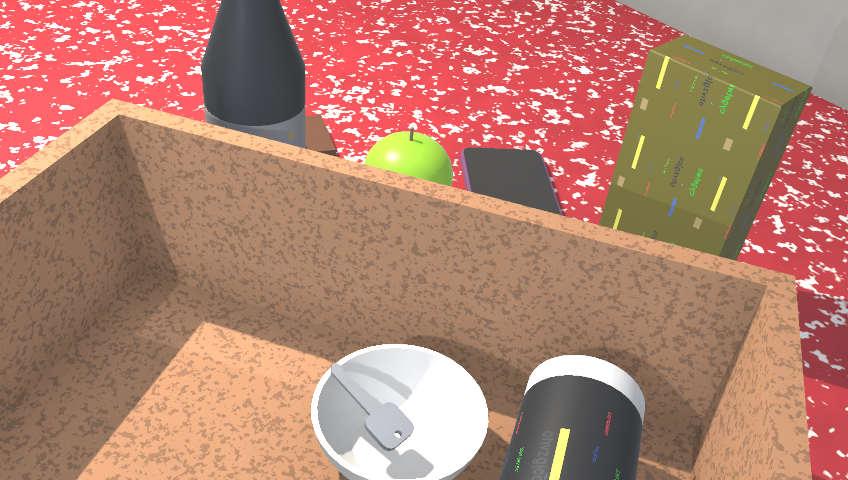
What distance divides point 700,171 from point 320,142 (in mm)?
309

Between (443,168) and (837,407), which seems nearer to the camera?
(837,407)

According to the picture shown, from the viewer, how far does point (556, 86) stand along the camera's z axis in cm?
78.9

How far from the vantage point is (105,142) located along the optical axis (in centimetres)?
43.9

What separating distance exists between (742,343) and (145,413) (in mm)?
314

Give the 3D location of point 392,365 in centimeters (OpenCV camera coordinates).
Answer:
(-1.8, 7.0, 44.1)

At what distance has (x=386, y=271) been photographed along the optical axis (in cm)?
45.0

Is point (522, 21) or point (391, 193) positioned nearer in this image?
point (391, 193)

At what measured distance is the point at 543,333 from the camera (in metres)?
0.440

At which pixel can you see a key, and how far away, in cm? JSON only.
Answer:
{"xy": [379, 417], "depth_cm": 40.7}

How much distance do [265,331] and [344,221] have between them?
9.7cm

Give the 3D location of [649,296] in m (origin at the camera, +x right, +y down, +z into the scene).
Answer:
(0.115, 0.029, 0.403)

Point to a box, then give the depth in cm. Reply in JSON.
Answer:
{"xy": [701, 147], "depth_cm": 45.6}

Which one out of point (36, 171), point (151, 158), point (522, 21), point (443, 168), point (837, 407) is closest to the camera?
point (36, 171)

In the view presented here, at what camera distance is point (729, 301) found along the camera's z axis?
390mm

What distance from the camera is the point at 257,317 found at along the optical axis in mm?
493

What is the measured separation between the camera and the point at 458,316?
452 millimetres

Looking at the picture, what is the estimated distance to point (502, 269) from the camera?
1.386 feet

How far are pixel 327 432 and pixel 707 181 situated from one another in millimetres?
258
